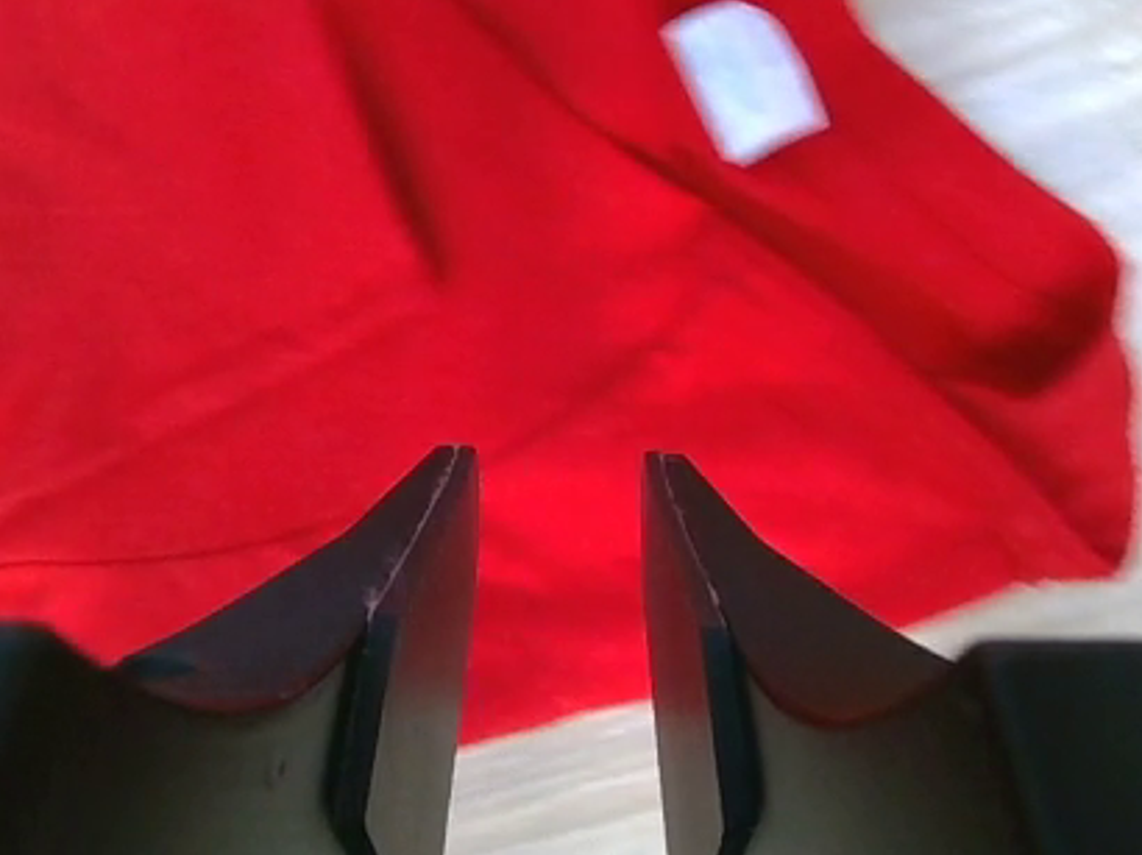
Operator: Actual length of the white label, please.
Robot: 28 mm
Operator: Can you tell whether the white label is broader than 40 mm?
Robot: no
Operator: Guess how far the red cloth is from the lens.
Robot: 206 mm
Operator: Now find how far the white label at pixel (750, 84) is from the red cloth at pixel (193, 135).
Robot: 104 mm
